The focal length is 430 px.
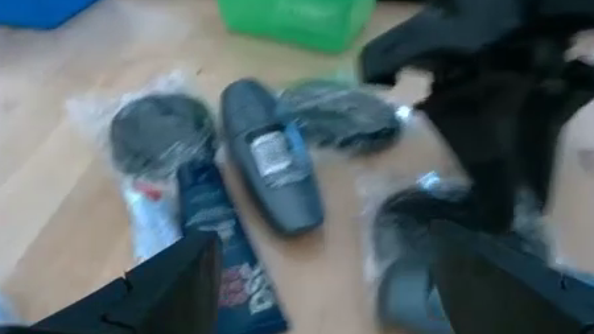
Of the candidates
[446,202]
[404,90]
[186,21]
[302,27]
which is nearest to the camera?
[446,202]

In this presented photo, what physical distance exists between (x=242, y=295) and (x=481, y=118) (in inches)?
5.90

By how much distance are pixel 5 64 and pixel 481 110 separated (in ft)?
1.313

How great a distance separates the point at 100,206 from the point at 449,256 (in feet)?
0.726

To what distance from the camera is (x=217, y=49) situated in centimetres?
40.9

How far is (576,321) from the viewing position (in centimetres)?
6.2

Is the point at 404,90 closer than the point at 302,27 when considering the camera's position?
Yes

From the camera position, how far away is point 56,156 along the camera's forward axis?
289 millimetres

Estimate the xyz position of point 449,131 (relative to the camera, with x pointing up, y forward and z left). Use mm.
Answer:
(20, 236, -83)

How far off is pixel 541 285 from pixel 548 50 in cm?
19.9

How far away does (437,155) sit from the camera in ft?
0.986

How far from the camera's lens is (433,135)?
0.317m

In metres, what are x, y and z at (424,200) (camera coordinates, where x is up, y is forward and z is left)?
(-0.019, 0.253, -0.075)

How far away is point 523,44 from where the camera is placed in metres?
0.224

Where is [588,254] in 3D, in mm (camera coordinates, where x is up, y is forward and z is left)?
(-48, 241, -162)

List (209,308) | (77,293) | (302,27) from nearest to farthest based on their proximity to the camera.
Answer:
1. (209,308)
2. (77,293)
3. (302,27)

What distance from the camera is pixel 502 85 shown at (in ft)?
0.711

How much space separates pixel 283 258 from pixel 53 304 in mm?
118

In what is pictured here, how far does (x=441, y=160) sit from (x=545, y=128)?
6.8 cm

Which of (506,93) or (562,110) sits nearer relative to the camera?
(506,93)

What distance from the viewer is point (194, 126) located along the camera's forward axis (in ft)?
1.010

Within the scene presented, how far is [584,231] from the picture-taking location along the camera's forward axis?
0.253m

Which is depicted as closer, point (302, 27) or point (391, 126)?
point (391, 126)
